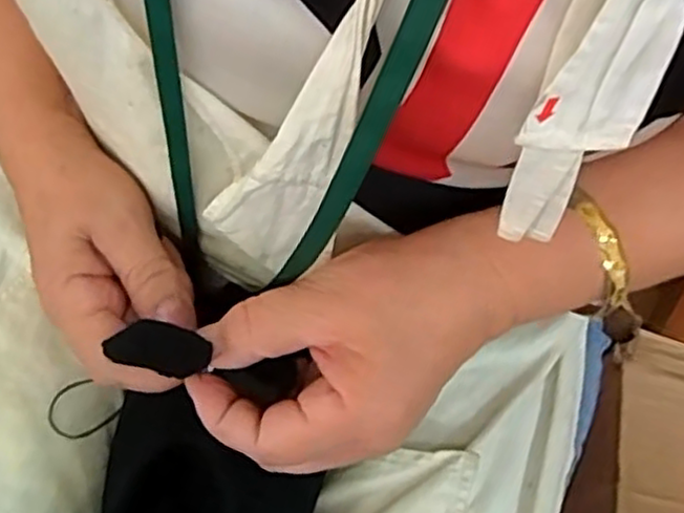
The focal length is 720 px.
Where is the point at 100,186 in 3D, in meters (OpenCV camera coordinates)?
(-0.105, -0.030, 0.302)

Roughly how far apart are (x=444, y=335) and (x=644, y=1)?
12.6cm

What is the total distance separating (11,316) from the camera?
0.338 metres

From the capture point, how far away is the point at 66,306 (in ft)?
0.911

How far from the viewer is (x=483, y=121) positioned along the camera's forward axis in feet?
0.717

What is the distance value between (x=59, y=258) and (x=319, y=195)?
0.377 feet

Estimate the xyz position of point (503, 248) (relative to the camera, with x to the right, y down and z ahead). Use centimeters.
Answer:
(5.5, -0.2, 27.4)

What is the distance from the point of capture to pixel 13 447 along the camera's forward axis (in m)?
0.300

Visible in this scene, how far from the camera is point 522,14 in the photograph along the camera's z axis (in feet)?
0.642

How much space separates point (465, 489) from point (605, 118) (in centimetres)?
19.5

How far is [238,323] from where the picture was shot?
0.869 feet

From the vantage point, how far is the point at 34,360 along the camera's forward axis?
0.324m

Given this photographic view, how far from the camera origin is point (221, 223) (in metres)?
0.281

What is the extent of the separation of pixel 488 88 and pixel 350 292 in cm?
8.6

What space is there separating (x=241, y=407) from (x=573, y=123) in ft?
0.478

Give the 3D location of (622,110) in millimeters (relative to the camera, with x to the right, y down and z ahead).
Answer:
(68, -35, 201)

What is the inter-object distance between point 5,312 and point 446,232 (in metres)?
0.218

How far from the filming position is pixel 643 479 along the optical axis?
1.798 feet
